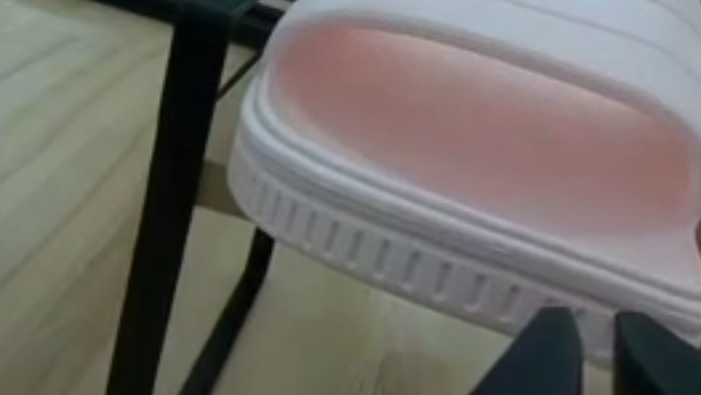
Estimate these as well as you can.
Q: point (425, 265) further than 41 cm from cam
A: no
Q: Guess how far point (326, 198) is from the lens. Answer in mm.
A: It's roughly 168 mm from the lens.
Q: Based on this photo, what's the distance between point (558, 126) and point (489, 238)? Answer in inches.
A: Roughly 1.1 in.
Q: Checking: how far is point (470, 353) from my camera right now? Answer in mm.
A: Point (470, 353) sits about 405 mm away.
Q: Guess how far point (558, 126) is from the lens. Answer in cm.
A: It's roughly 17.2 cm from the lens.
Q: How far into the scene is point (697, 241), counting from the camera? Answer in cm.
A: About 18.9 cm.
